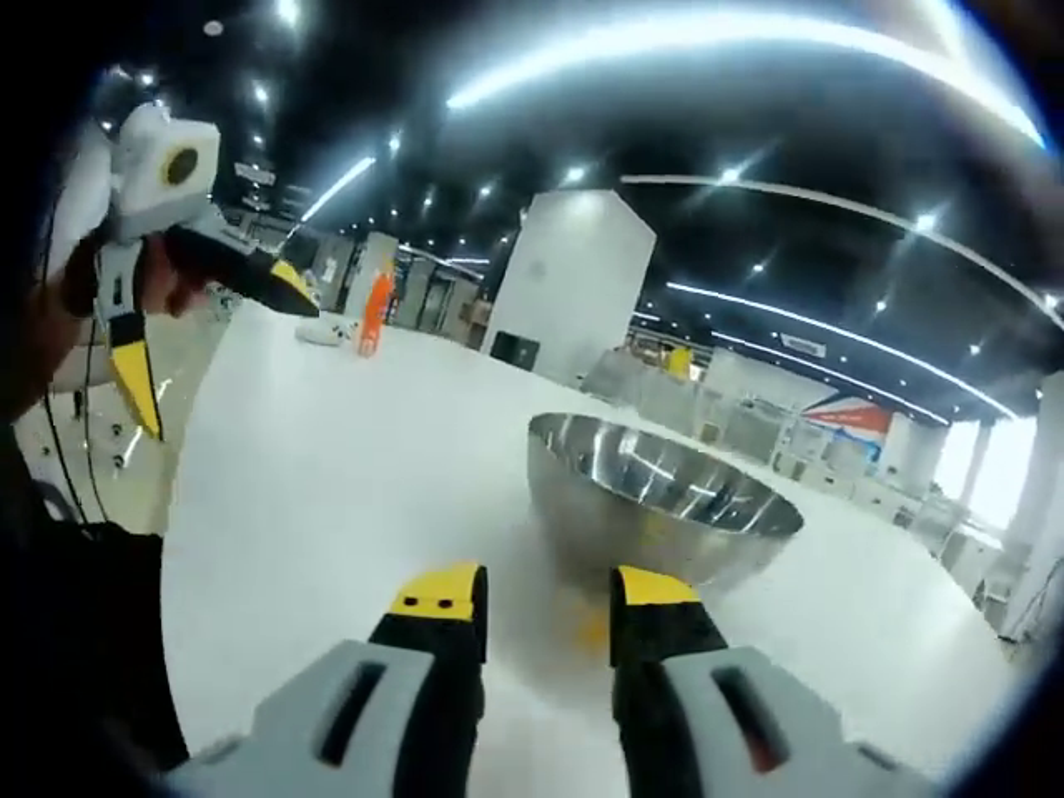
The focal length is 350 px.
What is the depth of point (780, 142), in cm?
160.0
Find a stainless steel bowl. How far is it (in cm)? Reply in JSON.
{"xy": [655, 527], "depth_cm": 13.6}
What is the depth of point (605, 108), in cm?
203.4
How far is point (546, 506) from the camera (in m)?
0.186
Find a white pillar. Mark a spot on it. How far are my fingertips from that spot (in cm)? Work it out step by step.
Where the fingertips would meet: pixel (576, 544), depth ≈ 12.8 cm
White pillar: pixel (571, 286), depth ≈ 308.6 cm
Forward = object depth − fingertip depth = 308.6 − 12.8 = 295.8 cm
Right of the fingertips ≈ 20.1 cm
Down from the fingertips ≈ -109.9 cm
Distance = √(forward² + right² + down²) = √(295.8² + 20.1² + (-109.9)²) = 316.2 cm
